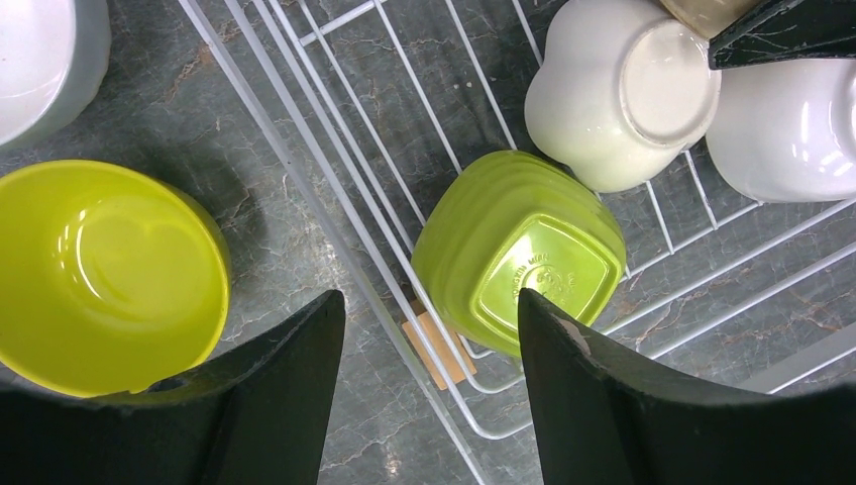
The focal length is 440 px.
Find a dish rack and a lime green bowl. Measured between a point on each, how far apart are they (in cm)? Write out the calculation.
Dish rack: at (278, 45), depth ≈ 22.3 cm
Lime green bowl: at (521, 231), depth ≈ 18.5 cm
Gap in the image plane ≈ 15.2 cm
Depth gap = 22.3 - 18.5 = 3.8 cm
Total distance = √(gap in the image plane² + depth gap²) = √(15.2² + 3.8²) = 15.7 cm
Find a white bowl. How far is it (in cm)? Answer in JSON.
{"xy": [55, 30], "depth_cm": 16.8}
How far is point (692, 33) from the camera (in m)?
0.18
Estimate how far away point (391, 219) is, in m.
0.25
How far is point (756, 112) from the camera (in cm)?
20.6
